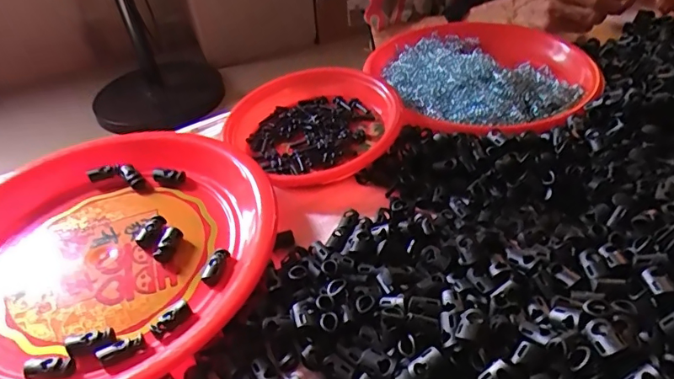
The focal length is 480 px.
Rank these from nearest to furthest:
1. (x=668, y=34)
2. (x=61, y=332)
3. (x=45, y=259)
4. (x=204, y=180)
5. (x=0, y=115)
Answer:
(x=61, y=332)
(x=45, y=259)
(x=204, y=180)
(x=668, y=34)
(x=0, y=115)

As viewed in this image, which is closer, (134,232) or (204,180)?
(134,232)

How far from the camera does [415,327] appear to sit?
27.2 cm

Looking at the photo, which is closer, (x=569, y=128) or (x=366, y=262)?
(x=366, y=262)

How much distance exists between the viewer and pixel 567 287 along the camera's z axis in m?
0.293

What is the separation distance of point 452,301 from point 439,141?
15.8 cm

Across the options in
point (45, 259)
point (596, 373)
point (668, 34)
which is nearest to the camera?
point (596, 373)

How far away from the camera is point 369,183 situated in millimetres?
402

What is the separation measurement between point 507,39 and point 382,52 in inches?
6.50

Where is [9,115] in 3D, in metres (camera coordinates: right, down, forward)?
(-1.120, -0.252, 1.644)

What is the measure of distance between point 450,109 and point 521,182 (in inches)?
4.27

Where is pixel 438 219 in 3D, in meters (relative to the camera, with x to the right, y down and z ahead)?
(0.076, 0.022, 0.358)

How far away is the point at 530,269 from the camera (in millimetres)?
303

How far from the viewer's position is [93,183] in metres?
0.427

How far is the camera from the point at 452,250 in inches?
12.52

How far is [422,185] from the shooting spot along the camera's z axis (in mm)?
383

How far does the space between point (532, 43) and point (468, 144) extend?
25.9 centimetres

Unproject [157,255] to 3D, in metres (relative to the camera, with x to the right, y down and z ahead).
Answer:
(-0.130, 0.048, 0.348)

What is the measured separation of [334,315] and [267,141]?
212 millimetres

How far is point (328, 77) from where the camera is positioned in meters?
0.480

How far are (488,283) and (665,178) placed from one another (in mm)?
163

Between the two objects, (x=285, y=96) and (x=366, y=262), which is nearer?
(x=366, y=262)

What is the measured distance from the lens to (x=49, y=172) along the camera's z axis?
0.423m
